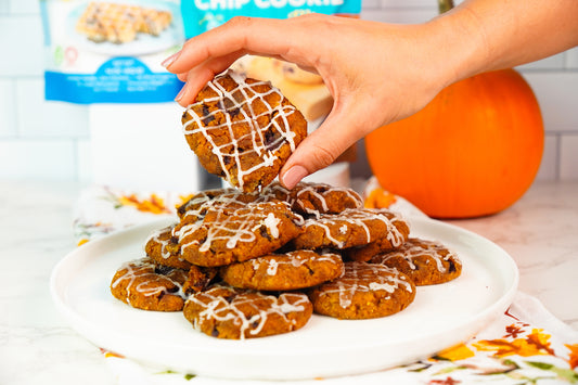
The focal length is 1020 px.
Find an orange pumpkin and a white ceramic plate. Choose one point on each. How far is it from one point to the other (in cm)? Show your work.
Orange pumpkin: at (463, 148), depth ≈ 81.0 cm
White ceramic plate: at (292, 348), depth ≈ 52.7 cm
Gap across the image ≈ 18.0 cm
Depth gap = 81.0 − 52.7 = 28.3 cm
Total distance = √(gap across the image² + depth gap²) = √(18.0² + 28.3²) = 33.5 cm
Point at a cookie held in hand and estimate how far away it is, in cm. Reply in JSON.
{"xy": [243, 130], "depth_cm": 61.8}
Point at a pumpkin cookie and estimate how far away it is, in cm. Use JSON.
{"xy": [246, 312], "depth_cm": 55.6}
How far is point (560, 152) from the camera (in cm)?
100.2
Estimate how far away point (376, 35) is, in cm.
61.1
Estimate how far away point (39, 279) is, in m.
0.69
